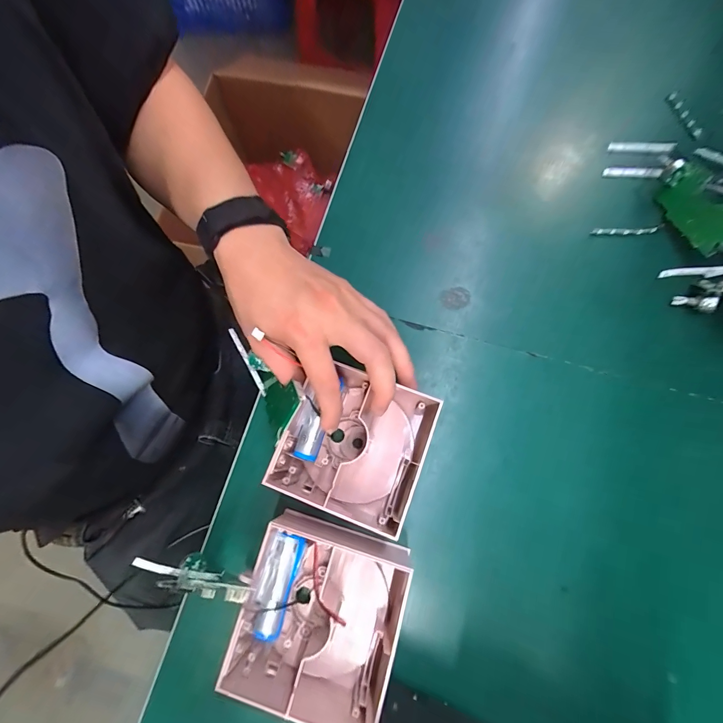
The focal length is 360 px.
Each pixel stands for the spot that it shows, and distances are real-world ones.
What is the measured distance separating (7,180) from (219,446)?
33.4cm

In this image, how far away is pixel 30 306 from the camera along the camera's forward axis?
0.197m

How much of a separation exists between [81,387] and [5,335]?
0.068 metres

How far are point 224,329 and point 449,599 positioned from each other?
0.353 meters

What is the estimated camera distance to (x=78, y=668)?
0.888 metres

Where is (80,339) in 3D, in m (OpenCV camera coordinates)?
(-0.193, -0.015, 0.247)

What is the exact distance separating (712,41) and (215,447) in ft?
2.036

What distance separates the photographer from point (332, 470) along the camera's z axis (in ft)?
0.934

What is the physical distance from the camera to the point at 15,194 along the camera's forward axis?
17.3 cm

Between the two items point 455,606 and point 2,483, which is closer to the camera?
point 2,483

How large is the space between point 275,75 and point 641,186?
1160mm

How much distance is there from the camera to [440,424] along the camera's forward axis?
0.296 m

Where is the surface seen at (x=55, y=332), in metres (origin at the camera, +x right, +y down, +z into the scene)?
(-0.189, -0.018, 0.222)

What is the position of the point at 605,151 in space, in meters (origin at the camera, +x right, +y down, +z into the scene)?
(0.241, -0.208, 0.356)

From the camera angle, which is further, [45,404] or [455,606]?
[455,606]

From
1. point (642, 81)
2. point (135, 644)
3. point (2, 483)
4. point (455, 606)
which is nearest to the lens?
point (2, 483)

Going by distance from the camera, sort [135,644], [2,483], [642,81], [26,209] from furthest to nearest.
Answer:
1. [135,644]
2. [642,81]
3. [2,483]
4. [26,209]

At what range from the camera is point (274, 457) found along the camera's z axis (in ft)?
0.839

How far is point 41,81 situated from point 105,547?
454 mm

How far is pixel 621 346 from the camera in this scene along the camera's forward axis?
1.012ft

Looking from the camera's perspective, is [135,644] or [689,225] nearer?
[689,225]

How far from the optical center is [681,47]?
305mm

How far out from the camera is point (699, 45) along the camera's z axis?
30.3 cm
